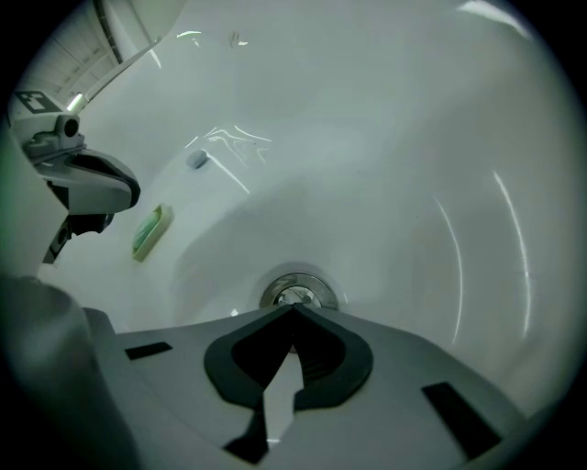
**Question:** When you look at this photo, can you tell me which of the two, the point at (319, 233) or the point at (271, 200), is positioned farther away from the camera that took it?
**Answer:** That's the point at (271, 200).

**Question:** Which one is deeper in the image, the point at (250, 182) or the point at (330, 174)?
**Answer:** I think the point at (250, 182).

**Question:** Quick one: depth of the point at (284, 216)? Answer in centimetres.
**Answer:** The depth is 16.4 centimeters.

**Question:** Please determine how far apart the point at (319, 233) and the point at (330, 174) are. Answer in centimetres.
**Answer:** My estimate is 8.0 centimeters.

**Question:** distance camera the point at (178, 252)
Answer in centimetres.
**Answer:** 17.4 centimeters, roughly.

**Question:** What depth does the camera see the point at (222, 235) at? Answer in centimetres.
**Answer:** Approximately 17.2 centimeters.

